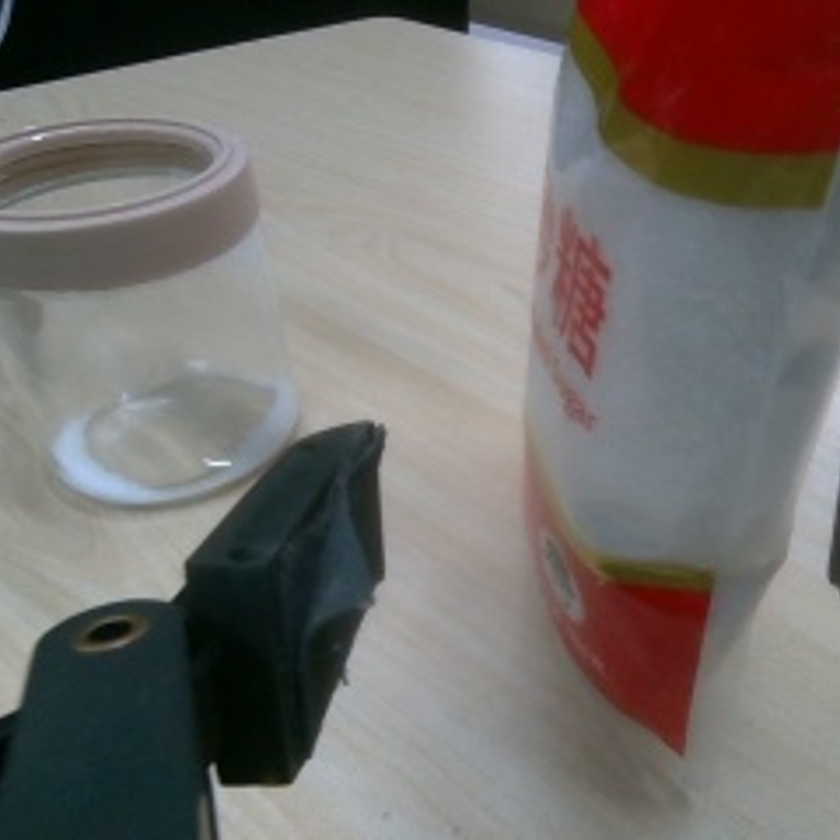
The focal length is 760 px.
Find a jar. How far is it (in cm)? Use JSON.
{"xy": [120, 316], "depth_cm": 19.2}
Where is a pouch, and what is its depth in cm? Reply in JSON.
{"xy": [691, 351], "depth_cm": 11.3}
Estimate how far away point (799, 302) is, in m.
0.103
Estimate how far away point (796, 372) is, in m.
0.110
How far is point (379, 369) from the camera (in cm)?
29.1
